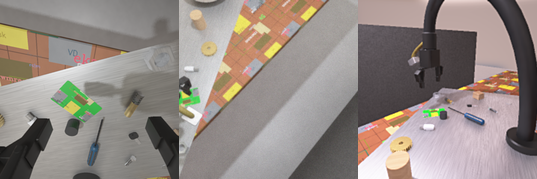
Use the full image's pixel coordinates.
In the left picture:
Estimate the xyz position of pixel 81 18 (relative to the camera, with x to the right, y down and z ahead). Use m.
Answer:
(-0.056, -0.486, 0.731)

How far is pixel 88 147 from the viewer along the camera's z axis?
266mm

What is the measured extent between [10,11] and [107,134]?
985mm

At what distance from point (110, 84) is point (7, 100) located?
7.70 inches

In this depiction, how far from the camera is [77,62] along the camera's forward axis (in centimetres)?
17.0

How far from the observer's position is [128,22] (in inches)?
28.18

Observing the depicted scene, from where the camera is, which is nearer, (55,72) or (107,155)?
(55,72)

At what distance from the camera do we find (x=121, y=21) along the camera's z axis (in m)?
0.71

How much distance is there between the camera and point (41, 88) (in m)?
0.20

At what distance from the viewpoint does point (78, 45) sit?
0.16 meters

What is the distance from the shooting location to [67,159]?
0.29 m

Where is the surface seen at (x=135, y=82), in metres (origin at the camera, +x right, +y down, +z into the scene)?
(0.080, -0.012, 0.176)

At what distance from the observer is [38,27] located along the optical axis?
780 millimetres

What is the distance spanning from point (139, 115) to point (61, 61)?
0.18 m

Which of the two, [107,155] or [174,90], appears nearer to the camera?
[174,90]

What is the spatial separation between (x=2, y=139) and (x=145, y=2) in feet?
3.19
